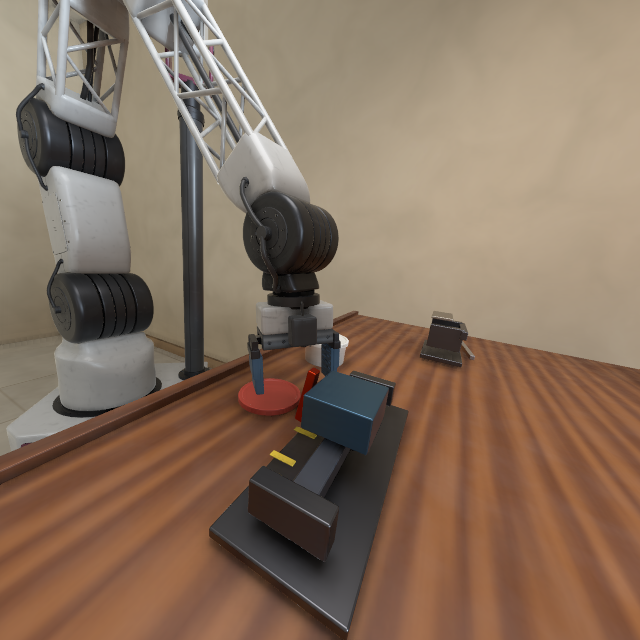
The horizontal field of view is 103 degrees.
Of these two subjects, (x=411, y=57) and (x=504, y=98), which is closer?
(x=504, y=98)

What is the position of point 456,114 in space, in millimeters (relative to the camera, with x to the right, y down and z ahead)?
(676, -1018, 1251)

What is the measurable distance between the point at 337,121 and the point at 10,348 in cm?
336.0

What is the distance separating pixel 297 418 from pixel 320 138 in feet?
5.816

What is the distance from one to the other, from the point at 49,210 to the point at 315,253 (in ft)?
2.017

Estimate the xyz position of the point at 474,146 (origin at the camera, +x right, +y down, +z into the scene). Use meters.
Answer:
(0.759, -0.853, 1.240)

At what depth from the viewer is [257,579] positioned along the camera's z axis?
7.29 inches

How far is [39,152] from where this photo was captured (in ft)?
1.569

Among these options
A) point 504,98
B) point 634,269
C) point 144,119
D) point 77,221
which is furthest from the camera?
point 144,119

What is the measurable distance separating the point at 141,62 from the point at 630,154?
3.331 meters

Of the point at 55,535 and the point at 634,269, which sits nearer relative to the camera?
the point at 55,535

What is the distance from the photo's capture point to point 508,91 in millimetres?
1153

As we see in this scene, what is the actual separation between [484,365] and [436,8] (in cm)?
171.5

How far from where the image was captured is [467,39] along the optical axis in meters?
1.186

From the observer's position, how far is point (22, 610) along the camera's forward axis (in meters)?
0.158

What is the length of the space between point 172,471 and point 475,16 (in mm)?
1993

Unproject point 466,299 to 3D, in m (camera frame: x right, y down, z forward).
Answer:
(0.792, -0.111, 1.364)

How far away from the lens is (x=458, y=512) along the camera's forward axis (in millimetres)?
254

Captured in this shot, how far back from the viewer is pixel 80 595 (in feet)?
0.549

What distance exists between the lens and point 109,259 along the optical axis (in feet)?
1.864

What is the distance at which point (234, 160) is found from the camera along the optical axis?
0.970ft

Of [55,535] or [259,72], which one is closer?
[55,535]

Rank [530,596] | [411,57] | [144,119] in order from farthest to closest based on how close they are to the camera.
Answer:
[144,119] → [411,57] → [530,596]
